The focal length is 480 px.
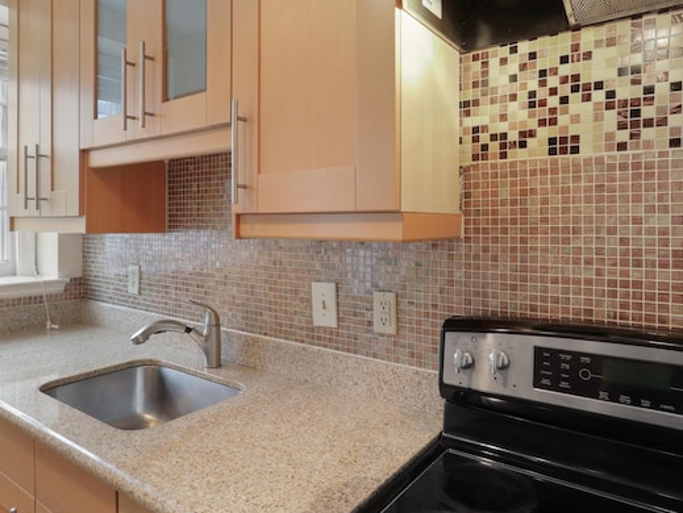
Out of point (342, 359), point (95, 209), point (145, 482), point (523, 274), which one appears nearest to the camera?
point (145, 482)

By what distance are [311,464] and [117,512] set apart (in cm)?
39

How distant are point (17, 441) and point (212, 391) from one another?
1.66ft

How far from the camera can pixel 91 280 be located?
217 centimetres

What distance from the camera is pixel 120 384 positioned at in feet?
5.16

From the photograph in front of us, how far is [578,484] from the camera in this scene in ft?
3.03

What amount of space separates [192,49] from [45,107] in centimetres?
83

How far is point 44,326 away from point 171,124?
138 cm

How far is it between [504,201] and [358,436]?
24.2 inches

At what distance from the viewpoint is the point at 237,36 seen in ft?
3.52

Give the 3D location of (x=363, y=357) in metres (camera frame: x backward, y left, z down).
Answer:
(-1.29, -0.06, 0.27)

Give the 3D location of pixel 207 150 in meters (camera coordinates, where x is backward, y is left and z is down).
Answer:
(-1.19, 0.34, -0.27)

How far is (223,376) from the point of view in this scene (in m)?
1.45

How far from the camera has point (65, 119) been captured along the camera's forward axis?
1.58 meters

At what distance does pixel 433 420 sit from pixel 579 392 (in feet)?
1.13

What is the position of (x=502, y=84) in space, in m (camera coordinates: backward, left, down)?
(-1.08, -0.36, -0.39)

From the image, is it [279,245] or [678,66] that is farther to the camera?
[279,245]

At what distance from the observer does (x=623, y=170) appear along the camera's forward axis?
96 cm

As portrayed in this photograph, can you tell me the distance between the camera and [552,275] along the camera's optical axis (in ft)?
3.41

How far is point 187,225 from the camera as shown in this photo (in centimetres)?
174

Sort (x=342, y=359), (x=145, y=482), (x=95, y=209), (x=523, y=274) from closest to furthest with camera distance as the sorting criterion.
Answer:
(x=145, y=482) → (x=523, y=274) → (x=342, y=359) → (x=95, y=209)

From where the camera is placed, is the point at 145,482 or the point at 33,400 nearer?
the point at 145,482

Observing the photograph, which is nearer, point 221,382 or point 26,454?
point 26,454
